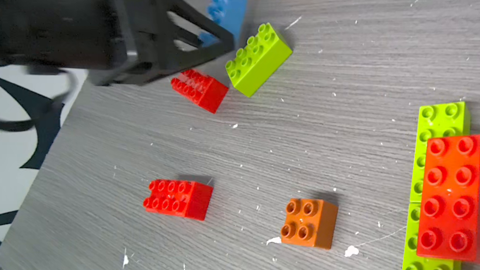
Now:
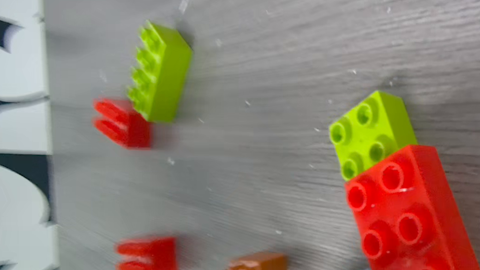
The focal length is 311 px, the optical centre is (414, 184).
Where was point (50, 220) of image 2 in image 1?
[34, 166]
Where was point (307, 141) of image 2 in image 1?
[382, 127]
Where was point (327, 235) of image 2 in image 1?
[381, 194]
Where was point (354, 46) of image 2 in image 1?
[438, 73]
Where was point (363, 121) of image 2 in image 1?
[448, 114]
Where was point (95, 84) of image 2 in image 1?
hidden
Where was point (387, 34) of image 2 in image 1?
[464, 71]
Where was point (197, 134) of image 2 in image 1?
[274, 109]
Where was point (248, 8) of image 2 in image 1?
[356, 35]
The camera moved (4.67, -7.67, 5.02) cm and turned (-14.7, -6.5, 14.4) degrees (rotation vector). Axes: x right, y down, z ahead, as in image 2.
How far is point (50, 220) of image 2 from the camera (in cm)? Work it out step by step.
Same point in image 1: (34, 166)
Lens distortion: small
Without the rotation = (34, 166) rotated by (14.7, 6.5, -14.4) degrees = (106, 174)
Shift in x = 106 - 50 = 56 px
Pixels from centre = 106 - 414 = -308 px
Depth = (focal length * move right - pixels from centre * move ahead) / shift = (311 * 4.67 - (-308) * 5.02) / 56 = (1452.37 - (-1546.16)) / 56 = 2998.53 / 56 = 53.5 cm
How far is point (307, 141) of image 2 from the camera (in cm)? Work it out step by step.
Same point in image 1: (382, 127)
Lens distortion: small
Without the rotation = (382, 127) rotated by (14.7, 6.5, -14.4) degrees = (391, 46)
Shift in y = 46 - 141 = -95 px
Pixels from centre = 46 - 184 = -138 px
Depth = (focal length * move down - pixels from centre * move ahead) / shift = (311 * (-7.67) - (-138) * 5.02) / (-95) = (-2385.37 - (-692.76)) / (-95) = -1692.61 / (-95) = 17.8 cm
